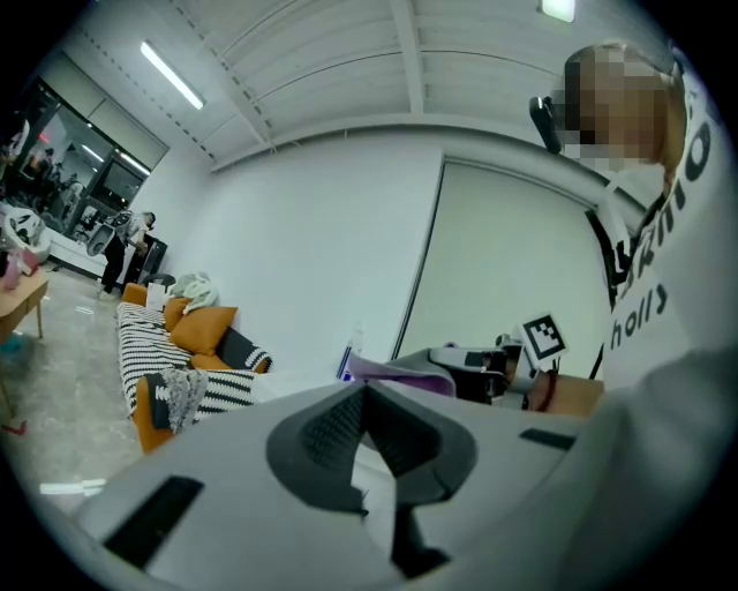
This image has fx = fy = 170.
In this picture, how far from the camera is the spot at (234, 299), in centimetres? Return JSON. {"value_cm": 114.8}
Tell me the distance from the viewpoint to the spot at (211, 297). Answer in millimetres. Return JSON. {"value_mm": 1142}
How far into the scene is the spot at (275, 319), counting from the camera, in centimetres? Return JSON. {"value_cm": 99.5}
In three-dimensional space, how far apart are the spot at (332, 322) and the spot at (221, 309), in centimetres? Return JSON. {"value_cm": 85.7}
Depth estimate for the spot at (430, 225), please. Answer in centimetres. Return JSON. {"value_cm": 104.7}
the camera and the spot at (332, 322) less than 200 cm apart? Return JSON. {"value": true}
